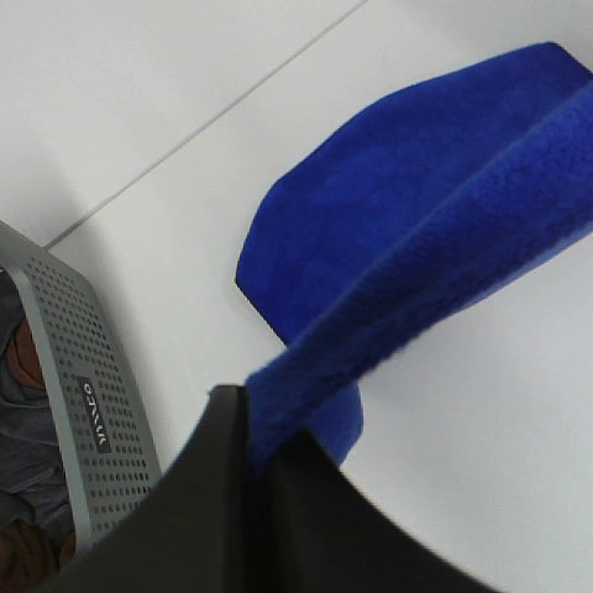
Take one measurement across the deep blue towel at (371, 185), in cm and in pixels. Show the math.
True span ≈ 32.2 cm
Endpoints: (246, 294), (532, 45)
Apparent span = √((532 - 246)² + (294 - 45)²) = 379 px
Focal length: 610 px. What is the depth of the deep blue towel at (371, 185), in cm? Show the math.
Distance = focal length · true span / apparent span = 610 · 32.2 / 379 = 51.8 cm
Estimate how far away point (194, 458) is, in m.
0.09
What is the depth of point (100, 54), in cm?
67.9
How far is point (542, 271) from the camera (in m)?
0.49
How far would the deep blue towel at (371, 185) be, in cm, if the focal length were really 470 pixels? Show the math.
Distance = focal length · true span / apparent span = 470 · 32.2 / 379 = 39.9 cm
